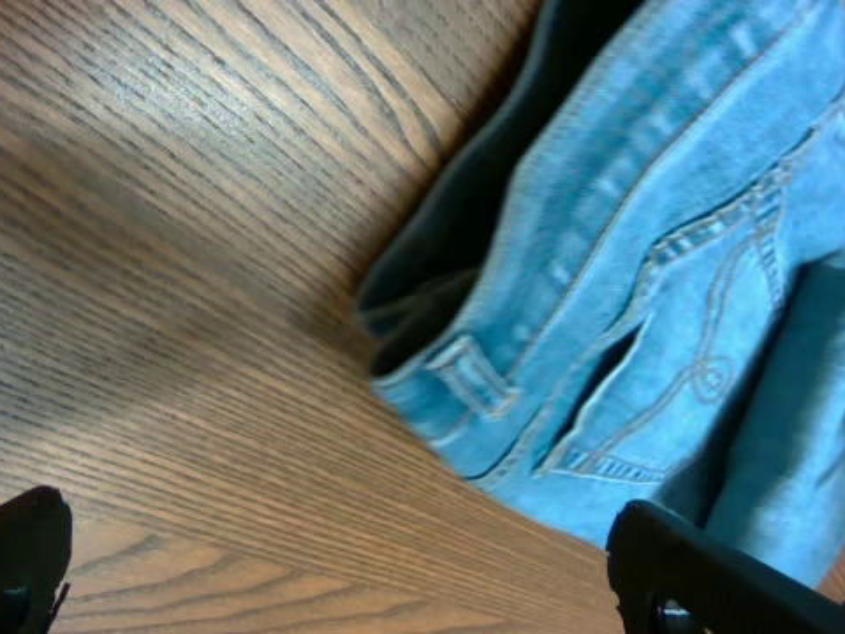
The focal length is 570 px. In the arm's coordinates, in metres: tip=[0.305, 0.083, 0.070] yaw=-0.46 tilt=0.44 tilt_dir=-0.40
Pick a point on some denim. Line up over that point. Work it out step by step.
Denim: at (625, 296)
Going straight down, the gripper lands at: (214, 324)
Gap right in the image ~ 0.138 m
Gap up in the image ~ -0.004 m
Image right, in the arm's axes = (cos(yaw), sin(yaw)) = (cos(-0.46), sin(-0.46)) = (0.896, -0.444)
Image up, in the arm's axes = (-sin(yaw), cos(yaw)) = (0.444, 0.896)
Move = gap right * image right + gap up * image up = 0.138 * (0.896, -0.444) + (-0.004) * (0.444, 0.896) = (0.122, -0.065) m
New position = tip + move = (0.305, 0.083) + (0.122, -0.065) = (0.427, 0.018) m
Distance to move = sqrt(0.122**2 + (-0.065)**2) = 0.138 m
Already lined up (within 0.02 m)? 0.138 >= 0.02, so no
